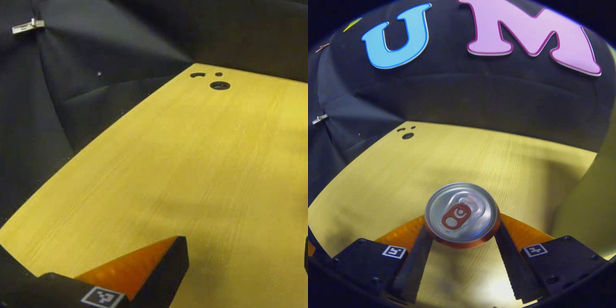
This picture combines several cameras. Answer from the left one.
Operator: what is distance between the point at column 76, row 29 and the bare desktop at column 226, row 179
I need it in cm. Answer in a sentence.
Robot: I'd say 64.3 centimeters.
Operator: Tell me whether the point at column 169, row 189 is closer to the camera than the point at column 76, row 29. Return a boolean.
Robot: true
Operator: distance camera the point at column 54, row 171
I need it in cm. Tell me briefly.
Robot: Approximately 81.4 centimeters.
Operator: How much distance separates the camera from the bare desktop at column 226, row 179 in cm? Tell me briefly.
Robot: Close to 36.9 centimeters.
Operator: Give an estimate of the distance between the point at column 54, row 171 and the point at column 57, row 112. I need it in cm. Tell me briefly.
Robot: Straight line: 21.7 centimeters.
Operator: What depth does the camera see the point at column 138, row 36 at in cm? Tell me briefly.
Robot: Depth: 68.4 centimeters.
